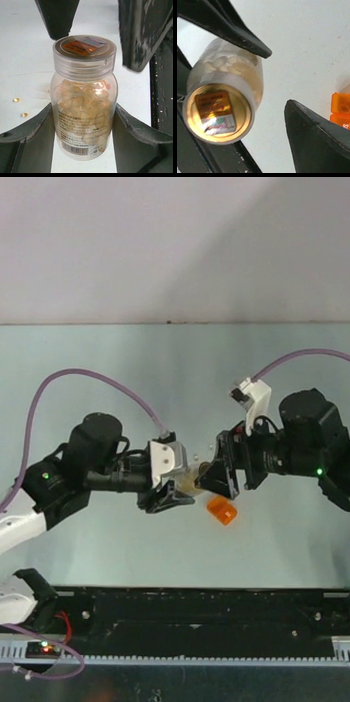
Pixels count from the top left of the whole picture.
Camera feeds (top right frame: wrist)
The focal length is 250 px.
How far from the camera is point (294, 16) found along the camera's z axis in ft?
1.327

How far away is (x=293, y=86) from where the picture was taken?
0.396m

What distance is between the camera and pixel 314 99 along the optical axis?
0.384m

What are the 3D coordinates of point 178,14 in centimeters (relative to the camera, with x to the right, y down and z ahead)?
(-4.8, -4.1, 13.5)

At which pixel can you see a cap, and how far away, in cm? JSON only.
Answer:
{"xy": [218, 112], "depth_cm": 13.3}

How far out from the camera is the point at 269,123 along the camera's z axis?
403 millimetres

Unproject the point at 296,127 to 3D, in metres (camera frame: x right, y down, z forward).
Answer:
(0.015, 0.020, 0.128)

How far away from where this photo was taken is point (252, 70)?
162 mm

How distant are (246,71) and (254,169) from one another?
293mm

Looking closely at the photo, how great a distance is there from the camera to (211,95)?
0.429 ft

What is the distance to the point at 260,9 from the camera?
42.5 centimetres

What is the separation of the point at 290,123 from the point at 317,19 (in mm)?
289

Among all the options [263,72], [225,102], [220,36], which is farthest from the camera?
[263,72]

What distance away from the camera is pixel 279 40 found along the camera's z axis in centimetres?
40.9

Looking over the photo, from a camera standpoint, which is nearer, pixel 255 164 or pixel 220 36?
pixel 220 36

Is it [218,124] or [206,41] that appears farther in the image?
[206,41]

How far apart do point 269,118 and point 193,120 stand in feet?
0.902

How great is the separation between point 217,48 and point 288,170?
0.273m
